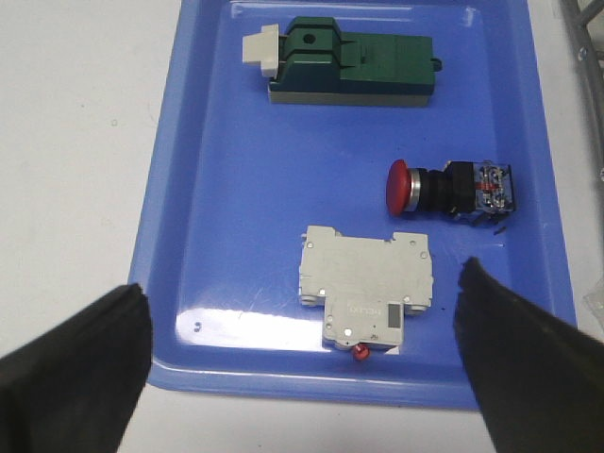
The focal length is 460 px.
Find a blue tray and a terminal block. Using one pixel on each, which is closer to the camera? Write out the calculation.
Blue tray: pixel (237, 160), depth ≈ 33.8 cm
Terminal block: pixel (367, 284), depth ≈ 26.8 cm
Comparison: 26.8 < 33.8
Closer to the camera: terminal block
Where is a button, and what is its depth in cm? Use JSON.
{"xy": [452, 187], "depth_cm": 29.7}
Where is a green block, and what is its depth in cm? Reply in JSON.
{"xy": [349, 64], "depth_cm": 33.0}
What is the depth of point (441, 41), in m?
0.375
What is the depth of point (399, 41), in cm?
33.9
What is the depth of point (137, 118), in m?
0.356
